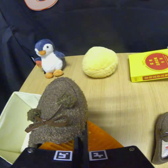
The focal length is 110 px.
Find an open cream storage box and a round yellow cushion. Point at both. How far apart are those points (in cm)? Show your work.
Open cream storage box: pixel (11, 125), depth: about 28.5 cm
Round yellow cushion: pixel (99, 62), depth: about 45.3 cm
Gap across the image: about 41.2 cm
Depth gap = 45.3 - 28.5 = 16.8 cm
Total distance = sqrt(gap across the image^2 + depth gap^2) = sqrt(41.2^2 + 16.8^2) = 44.5 cm
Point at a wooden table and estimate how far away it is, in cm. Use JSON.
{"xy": [132, 105], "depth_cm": 37.7}
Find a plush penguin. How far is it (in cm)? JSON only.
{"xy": [49, 58], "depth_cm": 54.4}
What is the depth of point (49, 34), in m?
0.737
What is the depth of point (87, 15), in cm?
54.9
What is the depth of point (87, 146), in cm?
7.6
